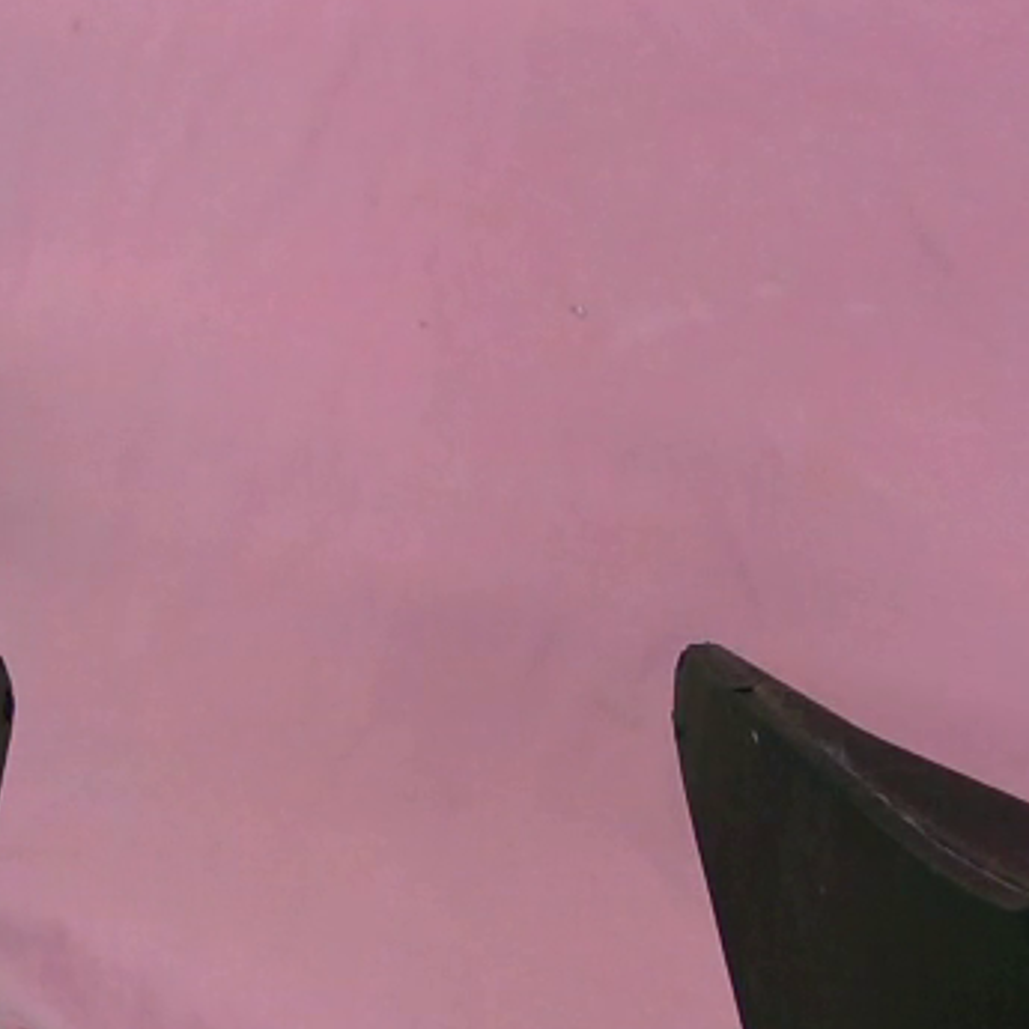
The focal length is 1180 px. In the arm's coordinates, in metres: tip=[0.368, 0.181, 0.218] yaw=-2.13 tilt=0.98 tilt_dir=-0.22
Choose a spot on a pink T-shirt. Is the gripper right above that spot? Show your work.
Pink T-shirt: at (505, 246)
Going straight down, the gripper lands at: (687, 604)
Error right in the picture ≈ -0.050 m
Error up in the picture ≈ 0.106 m
Picture right, in the arm's axes = (cos(yaw), sin(yaw)) = (cos(-2.13), sin(-2.13)) = (-0.531, -0.848)
Picture up, in the arm's axes = (-sin(yaw), cos(yaw)) = (0.848, -0.531)
Move = error right × picture right + error up × picture up = -0.050 × (-0.531, -0.848) + 0.106 × (0.848, -0.531) = (0.116, -0.014) m
New position = tip + move = (0.368, 0.181) + (0.116, -0.014) = (0.484, 0.167) m
Distance to move = √(0.116² + (-0.014)²) = 0.117 m
Lined up (within 0.02 m)? 0.117 ≥ 0.02, so no
